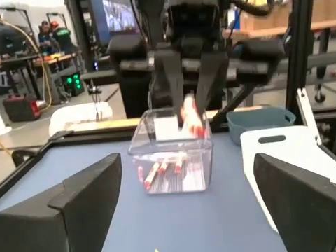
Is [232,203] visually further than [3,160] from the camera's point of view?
No

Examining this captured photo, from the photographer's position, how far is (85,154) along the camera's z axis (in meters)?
0.638

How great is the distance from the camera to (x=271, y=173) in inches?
3.59

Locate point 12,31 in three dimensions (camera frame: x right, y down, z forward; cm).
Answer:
(-265.0, -160.2, 382.7)

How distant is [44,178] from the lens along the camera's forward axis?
55.0 cm

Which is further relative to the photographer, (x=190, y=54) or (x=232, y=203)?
(x=232, y=203)

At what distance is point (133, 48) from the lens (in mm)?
251

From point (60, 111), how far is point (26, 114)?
239.4 cm

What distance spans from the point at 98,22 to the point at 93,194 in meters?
1.010

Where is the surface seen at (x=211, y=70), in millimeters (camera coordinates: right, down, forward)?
(45, -59, 240)

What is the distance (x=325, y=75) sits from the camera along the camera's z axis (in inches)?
103.92

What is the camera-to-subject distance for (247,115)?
2.045ft

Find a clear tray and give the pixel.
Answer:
(171, 160)

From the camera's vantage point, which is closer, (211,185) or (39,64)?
(211,185)

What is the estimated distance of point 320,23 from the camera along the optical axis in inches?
81.07

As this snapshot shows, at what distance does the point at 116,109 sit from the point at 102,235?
135.61 inches

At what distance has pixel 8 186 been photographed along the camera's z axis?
530 mm

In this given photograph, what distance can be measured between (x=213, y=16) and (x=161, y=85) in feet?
0.309
